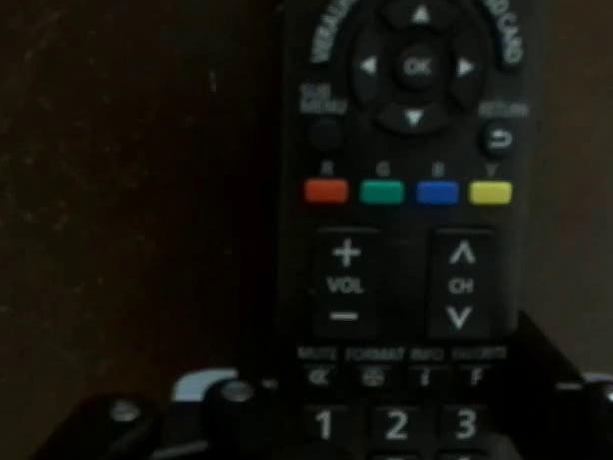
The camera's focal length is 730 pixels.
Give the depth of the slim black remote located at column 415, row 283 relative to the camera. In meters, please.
0.147 meters

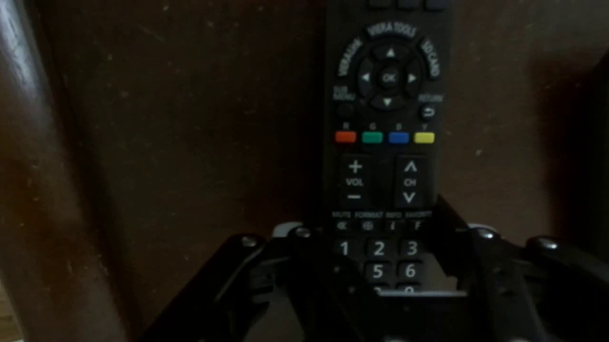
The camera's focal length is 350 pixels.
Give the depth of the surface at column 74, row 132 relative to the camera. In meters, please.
0.159 meters

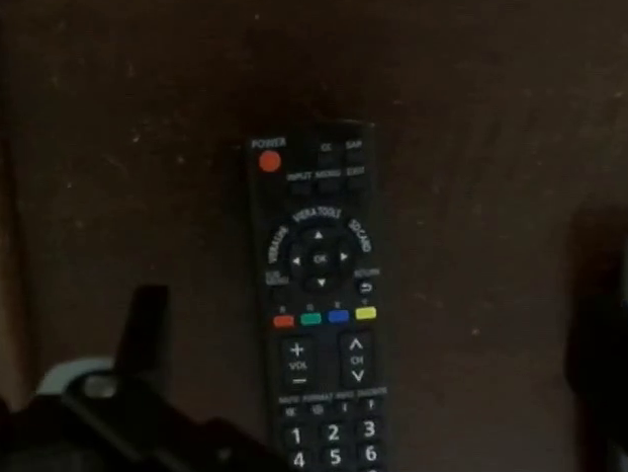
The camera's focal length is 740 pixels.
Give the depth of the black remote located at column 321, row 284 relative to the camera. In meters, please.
0.288 meters

